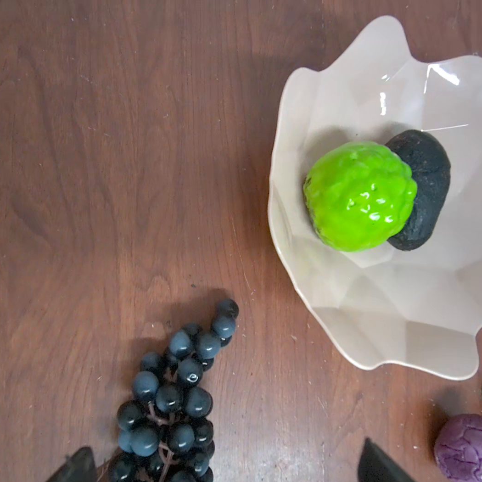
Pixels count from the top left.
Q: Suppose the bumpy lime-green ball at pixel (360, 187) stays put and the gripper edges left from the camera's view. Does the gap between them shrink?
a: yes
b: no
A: b
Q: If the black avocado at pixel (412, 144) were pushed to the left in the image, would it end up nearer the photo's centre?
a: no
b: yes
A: b
